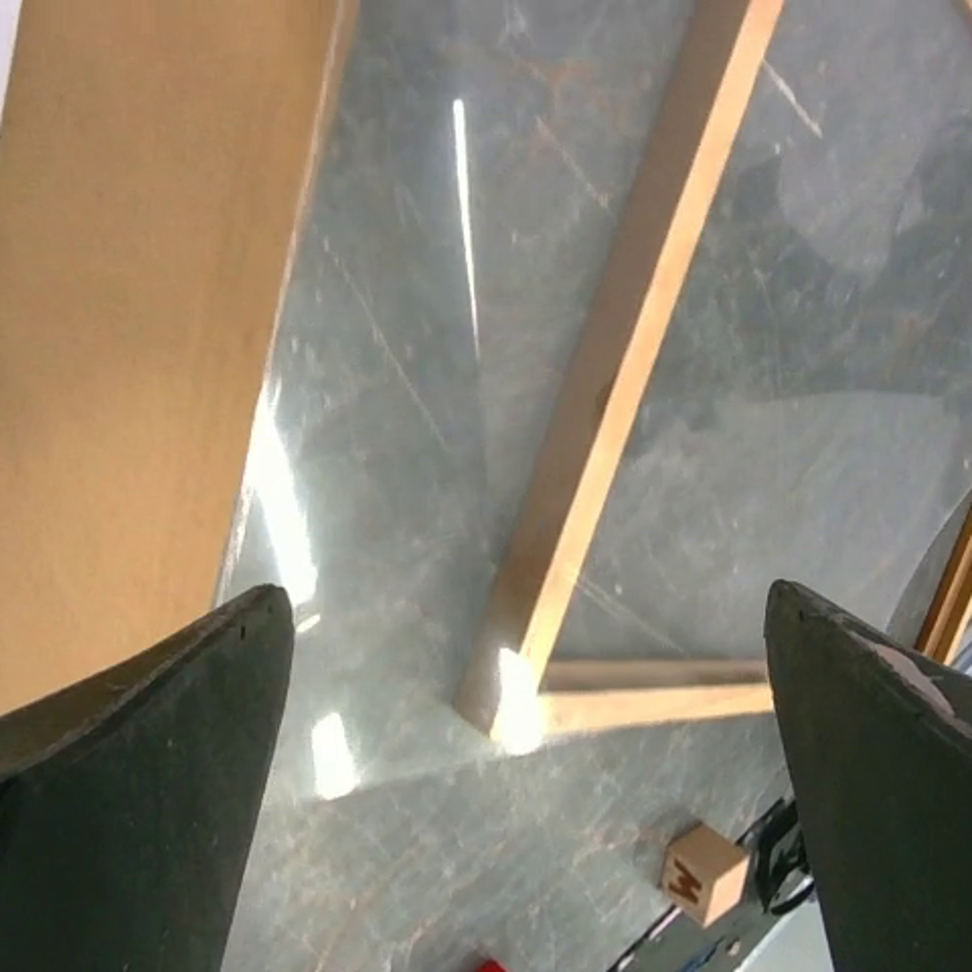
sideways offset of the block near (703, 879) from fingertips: 8.3 centimeters right
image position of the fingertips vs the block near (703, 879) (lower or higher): higher
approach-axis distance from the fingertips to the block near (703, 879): 4.0 centimeters
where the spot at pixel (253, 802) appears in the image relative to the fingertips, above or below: below
